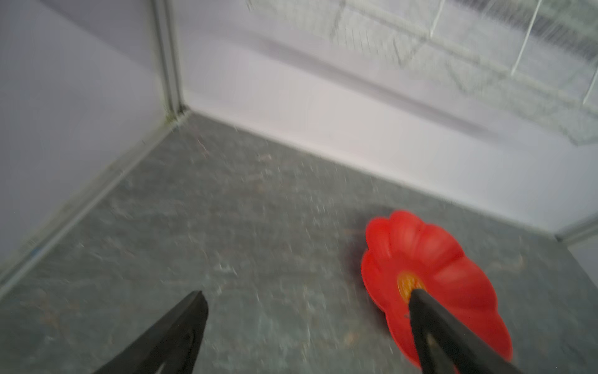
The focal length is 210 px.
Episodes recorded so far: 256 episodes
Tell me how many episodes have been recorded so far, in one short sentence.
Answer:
So far, 256 episodes have been recorded.
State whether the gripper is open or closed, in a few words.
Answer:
It is open.
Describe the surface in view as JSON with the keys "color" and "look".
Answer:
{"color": "dark grey", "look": "flat and mottled"}
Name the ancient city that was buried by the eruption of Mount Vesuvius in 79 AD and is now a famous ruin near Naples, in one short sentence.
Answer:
The city was Pompeii.
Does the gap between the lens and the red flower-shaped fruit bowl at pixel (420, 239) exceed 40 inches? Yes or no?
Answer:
No
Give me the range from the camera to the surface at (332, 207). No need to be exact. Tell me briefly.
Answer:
Along the camera's viewing axis, the surface at (332, 207) is 18 inches out.
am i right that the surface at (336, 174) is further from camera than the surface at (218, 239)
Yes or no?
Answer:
Yes
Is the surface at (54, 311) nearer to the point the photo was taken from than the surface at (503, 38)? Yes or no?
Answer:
Yes
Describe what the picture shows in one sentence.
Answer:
A blurry view past two dark gripper fingers shows a red, scalloped dish with a yellow spot on a grey surface, with pale walls and a white wire rack behind it.
